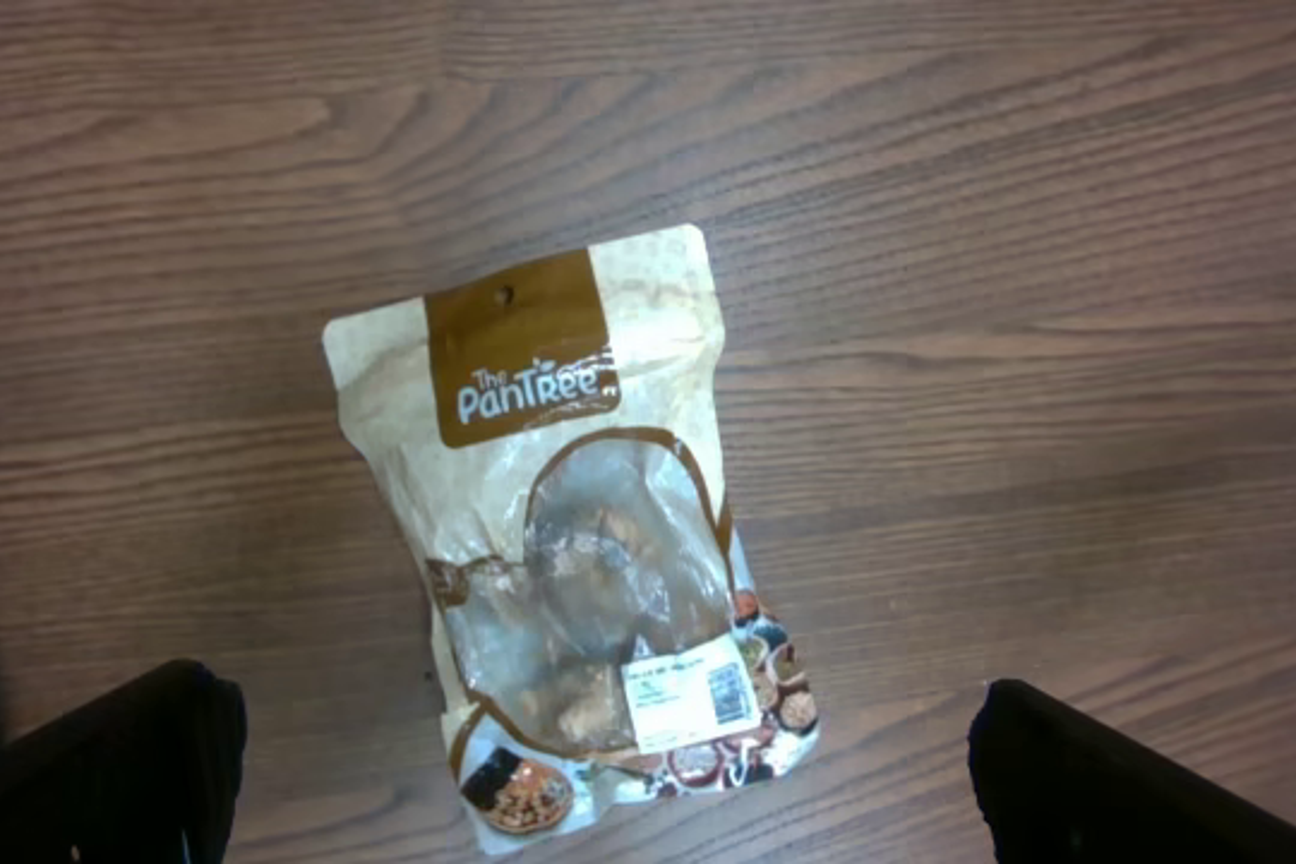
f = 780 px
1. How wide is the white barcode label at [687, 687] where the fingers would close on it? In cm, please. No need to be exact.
Around 5 centimeters across.
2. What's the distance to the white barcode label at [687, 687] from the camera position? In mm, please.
It's about 301 millimeters away.
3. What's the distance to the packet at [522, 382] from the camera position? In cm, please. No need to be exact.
I'd estimate 29 centimeters.
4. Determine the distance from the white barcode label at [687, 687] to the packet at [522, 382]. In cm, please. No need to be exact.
About 13 centimeters.
